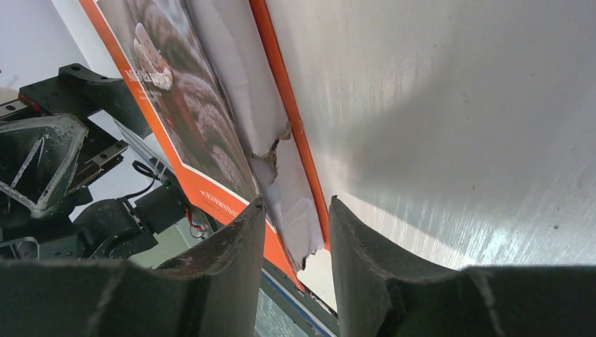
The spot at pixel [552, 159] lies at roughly 0.08 m from the camera.
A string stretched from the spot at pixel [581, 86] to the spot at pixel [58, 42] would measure 0.71 m.
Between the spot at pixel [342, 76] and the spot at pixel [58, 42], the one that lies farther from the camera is the spot at pixel [58, 42].
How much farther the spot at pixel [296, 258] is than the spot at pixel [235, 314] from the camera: 0.10 m.
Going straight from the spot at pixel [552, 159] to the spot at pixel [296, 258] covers 0.13 m.
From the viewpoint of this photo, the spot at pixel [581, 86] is 0.06 m away.
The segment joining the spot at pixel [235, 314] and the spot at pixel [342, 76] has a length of 0.09 m.
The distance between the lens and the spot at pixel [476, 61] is 0.08 m.
